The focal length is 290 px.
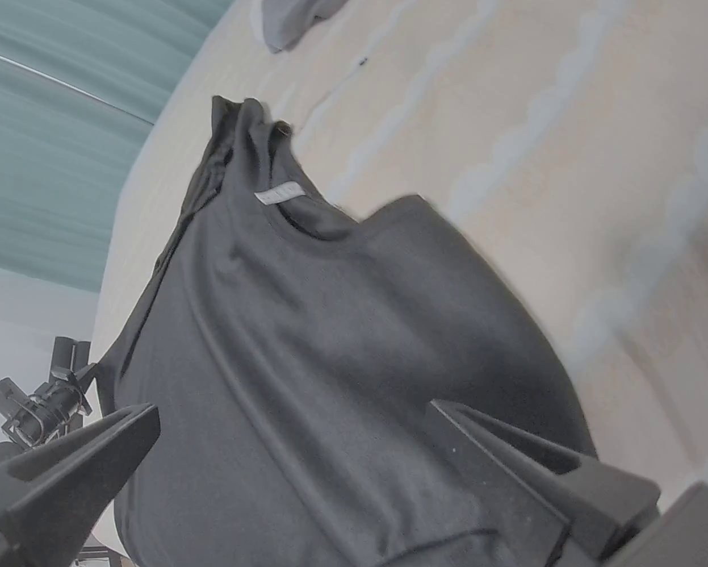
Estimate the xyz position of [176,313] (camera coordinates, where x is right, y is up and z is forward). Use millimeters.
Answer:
(-197, -37, 290)

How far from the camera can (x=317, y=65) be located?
24.1 centimetres

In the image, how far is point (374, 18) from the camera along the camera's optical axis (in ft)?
0.670

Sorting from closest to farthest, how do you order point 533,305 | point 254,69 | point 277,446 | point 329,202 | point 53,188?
point 533,305 < point 277,446 < point 329,202 < point 254,69 < point 53,188

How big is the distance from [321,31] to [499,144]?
0.848 ft

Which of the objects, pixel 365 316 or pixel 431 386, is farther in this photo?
pixel 365 316

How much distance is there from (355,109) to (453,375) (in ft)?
0.599

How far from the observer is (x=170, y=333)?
0.954ft

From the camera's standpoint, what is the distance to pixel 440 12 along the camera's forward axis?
0.532 ft

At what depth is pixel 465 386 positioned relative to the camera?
4.45 inches

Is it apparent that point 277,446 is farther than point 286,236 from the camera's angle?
No

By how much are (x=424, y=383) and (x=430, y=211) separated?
77mm

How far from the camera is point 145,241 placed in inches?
18.73

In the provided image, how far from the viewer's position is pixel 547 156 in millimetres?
117

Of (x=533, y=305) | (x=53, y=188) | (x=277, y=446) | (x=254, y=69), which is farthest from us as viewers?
(x=53, y=188)

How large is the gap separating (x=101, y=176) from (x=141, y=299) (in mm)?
1606

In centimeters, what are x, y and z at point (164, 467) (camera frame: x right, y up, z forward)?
(-18.7, -20.1, 23.8)

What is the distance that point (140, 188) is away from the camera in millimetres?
696

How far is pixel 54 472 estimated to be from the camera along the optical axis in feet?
0.113

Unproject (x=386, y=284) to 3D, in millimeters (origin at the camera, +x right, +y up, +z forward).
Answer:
(16, 0, 143)

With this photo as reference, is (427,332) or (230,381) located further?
(230,381)

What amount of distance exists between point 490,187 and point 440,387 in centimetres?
9.0

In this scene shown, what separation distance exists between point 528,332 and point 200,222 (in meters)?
0.325
